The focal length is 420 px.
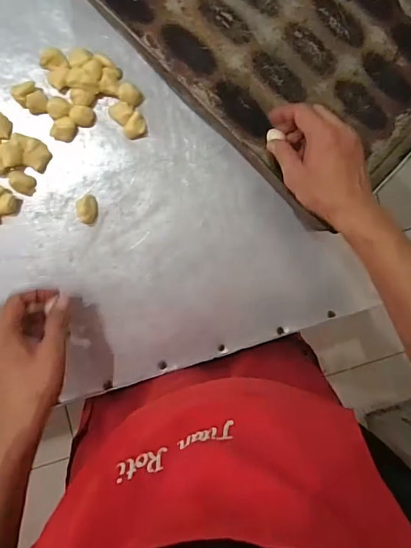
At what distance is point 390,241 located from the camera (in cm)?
41.5

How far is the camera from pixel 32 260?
1.785 ft

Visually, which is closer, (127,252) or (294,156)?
(294,156)

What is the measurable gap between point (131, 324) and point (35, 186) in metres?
0.221

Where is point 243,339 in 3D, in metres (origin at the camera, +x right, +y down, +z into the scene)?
(0.051, 0.083, 0.589)

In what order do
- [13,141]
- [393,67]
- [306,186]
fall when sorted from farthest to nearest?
[393,67] > [13,141] > [306,186]

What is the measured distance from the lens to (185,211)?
56.2cm

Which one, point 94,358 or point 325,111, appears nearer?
point 325,111

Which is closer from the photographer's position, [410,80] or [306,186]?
[306,186]

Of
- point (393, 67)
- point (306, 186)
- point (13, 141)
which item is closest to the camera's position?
point (306, 186)

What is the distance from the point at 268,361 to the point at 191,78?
15.71 inches

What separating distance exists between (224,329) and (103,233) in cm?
20.7

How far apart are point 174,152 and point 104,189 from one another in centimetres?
10.7

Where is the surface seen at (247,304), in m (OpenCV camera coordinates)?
(0.057, 0.038, 0.589)

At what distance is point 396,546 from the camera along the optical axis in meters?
0.229

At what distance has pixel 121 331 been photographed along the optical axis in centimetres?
57.4

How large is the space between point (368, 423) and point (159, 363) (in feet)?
4.037

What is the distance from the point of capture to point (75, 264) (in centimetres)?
55.5

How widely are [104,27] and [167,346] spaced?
446 millimetres

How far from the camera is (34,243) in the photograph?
1.780 ft

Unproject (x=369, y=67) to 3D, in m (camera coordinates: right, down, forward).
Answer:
(0.237, -0.296, 0.562)

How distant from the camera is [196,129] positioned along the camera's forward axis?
55.0 centimetres

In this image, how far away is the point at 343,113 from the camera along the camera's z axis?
0.567m
